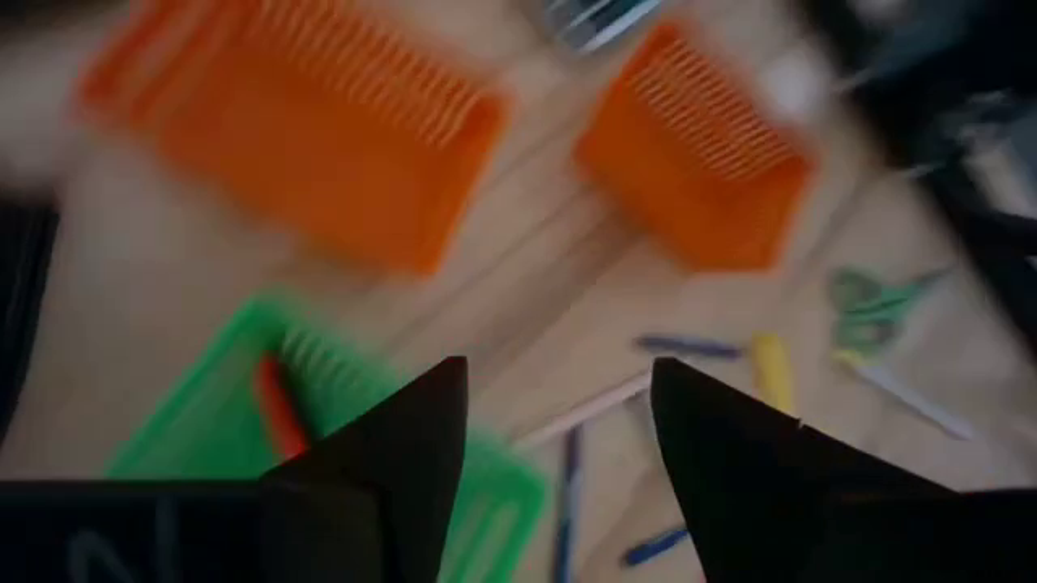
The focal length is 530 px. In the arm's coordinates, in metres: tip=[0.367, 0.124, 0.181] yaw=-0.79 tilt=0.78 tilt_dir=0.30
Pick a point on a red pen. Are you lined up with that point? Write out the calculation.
Red pen: at (277, 405)
Where the gripper would land if lowered straight down: (394, 438)
Gap right in the image ≈ -0.057 m
Gap up in the image ≈ 0.012 m
Image right, in the arm's axes = (cos(yaw), sin(yaw)) = (cos(-0.79), sin(-0.79)) = (0.704, -0.710)
Image up, in the arm's axes = (-sin(yaw), cos(yaw)) = (0.710, 0.704)
Move = gap right × image right + gap up × image up = -0.057 × (0.704, -0.710) + 0.012 × (0.710, 0.704) = (-0.032, 0.049) m
New position = tip + move = (0.367, 0.124) + (-0.032, 0.049) = (0.335, 0.173) m
Length of the move = √((-0.032)² + 0.049²) = 0.059 m
Lined up (within 0.02 m)? 0.059 ≥ 0.02, so no
